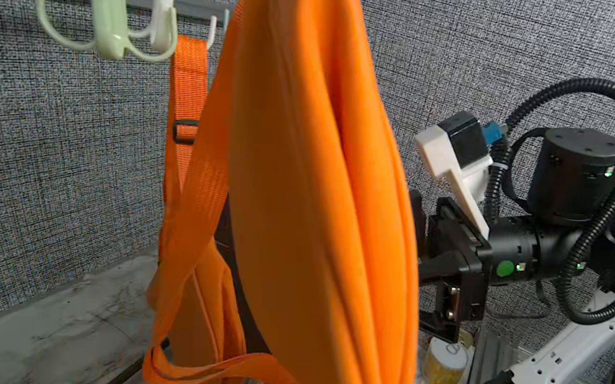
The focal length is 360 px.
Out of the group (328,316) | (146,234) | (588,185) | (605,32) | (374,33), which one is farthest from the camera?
(146,234)

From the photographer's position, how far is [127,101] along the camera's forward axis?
0.725 m

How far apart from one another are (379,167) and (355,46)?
0.94 inches

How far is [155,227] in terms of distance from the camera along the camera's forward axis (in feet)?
2.819

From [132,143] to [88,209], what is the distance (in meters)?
0.136

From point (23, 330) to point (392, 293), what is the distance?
2.357ft

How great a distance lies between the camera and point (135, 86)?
2.391ft

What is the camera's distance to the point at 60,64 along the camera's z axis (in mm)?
626

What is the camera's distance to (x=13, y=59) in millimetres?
581

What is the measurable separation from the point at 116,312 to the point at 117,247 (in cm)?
17.3

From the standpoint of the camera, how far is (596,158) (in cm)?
23.7

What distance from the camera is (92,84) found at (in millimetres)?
669

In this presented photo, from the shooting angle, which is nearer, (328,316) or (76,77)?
(328,316)

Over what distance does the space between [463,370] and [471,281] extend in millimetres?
428

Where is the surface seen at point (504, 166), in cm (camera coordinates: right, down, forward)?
(16.4, -2.0, 27.2)

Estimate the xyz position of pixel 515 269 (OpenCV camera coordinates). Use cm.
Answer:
(18.2, 6.4, 28.1)

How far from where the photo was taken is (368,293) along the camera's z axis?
6.6 cm

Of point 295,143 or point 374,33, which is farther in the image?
point 374,33

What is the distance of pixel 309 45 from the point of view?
7.3 centimetres

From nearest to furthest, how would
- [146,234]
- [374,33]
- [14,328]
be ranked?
[14,328]
[374,33]
[146,234]

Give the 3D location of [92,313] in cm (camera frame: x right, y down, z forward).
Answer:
(-34.5, 19.1, 65.5)

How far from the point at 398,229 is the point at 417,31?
2.312ft

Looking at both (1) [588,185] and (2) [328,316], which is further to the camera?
(1) [588,185]
